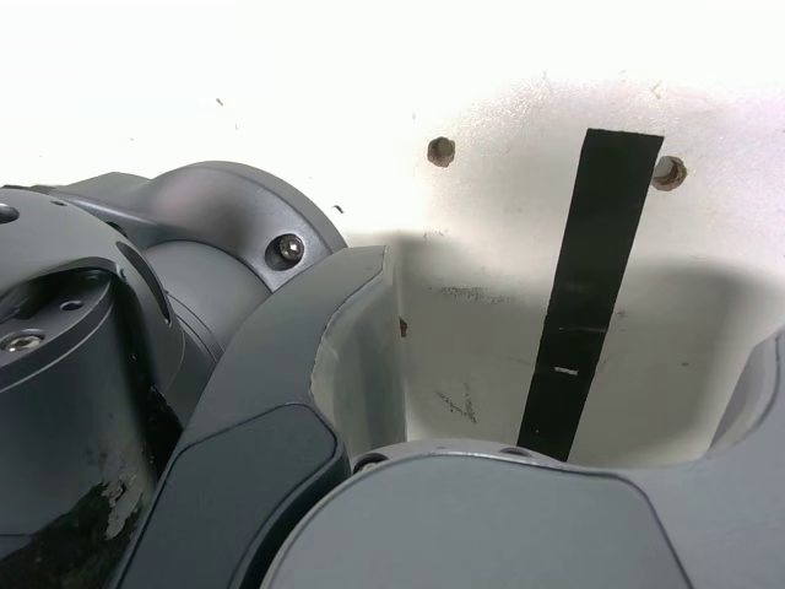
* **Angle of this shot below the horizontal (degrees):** 58
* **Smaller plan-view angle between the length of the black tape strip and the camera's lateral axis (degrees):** 88
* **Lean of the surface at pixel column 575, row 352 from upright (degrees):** 89
